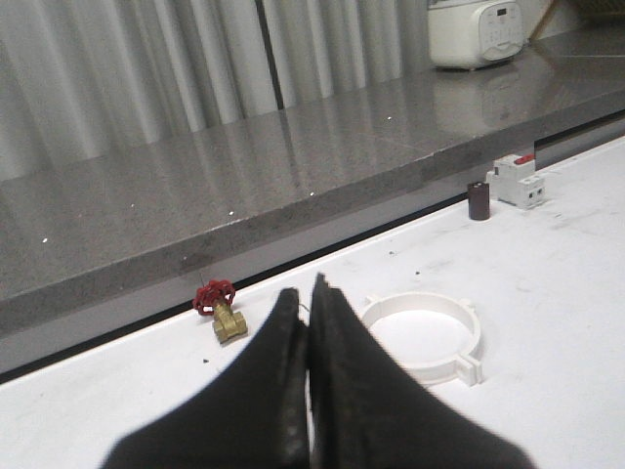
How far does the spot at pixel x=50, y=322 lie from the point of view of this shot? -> 54.7 centimetres
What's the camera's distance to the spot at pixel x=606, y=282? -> 51.9 centimetres
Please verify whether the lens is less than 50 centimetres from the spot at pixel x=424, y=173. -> no
